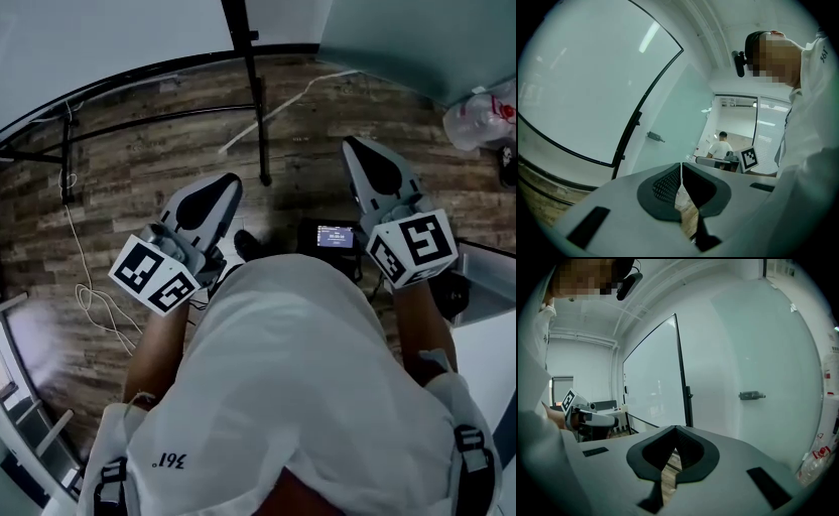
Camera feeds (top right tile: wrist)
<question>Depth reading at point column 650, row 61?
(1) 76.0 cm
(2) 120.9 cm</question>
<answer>1</answer>
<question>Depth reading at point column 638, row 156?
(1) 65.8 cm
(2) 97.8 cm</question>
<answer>2</answer>
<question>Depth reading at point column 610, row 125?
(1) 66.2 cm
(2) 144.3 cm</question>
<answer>1</answer>
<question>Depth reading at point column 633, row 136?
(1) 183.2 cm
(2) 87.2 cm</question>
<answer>2</answer>
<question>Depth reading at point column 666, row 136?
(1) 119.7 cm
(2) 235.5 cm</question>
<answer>1</answer>
